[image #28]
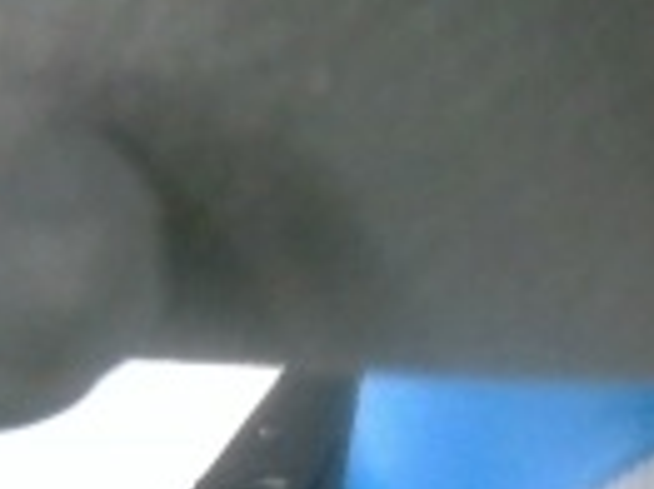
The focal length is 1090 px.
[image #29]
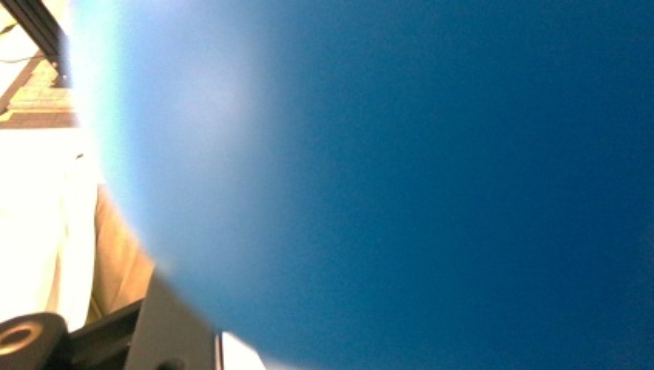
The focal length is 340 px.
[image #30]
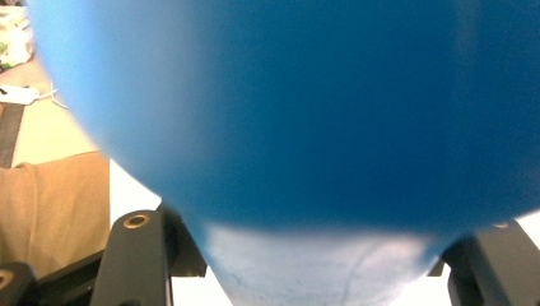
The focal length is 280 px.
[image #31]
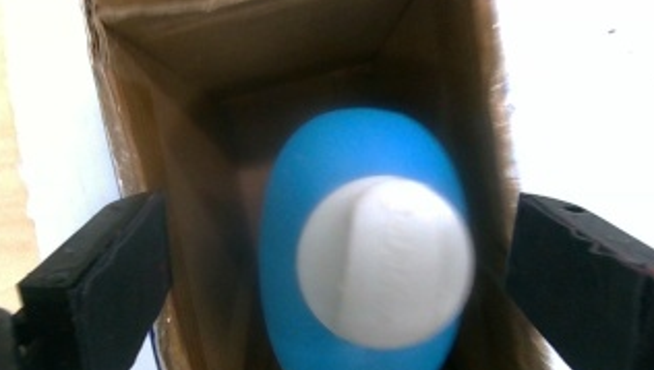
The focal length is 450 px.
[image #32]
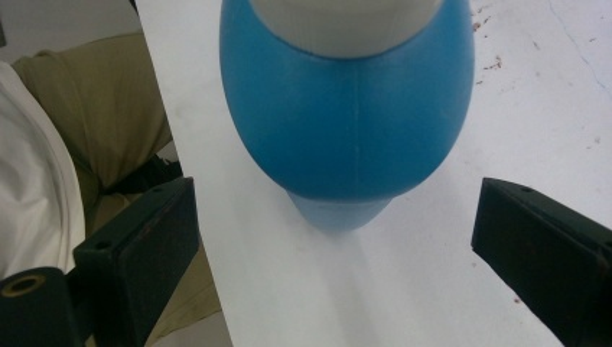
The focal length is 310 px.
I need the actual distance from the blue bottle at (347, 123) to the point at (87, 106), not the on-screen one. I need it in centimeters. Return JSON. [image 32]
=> {"value_cm": 41.1}
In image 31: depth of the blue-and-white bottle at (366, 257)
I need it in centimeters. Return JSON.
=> {"value_cm": 9.9}
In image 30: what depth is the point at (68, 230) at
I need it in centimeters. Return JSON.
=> {"value_cm": 32.0}
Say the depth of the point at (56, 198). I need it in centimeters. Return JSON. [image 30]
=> {"value_cm": 32.9}
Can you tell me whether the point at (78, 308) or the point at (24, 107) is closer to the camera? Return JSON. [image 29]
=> {"value": "point at (78, 308)"}
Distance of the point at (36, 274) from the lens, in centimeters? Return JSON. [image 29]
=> {"value_cm": 27.4}
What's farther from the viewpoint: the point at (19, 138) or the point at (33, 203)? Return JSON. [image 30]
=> {"value": "point at (19, 138)"}
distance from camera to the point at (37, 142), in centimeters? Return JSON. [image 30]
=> {"value_cm": 112.2}
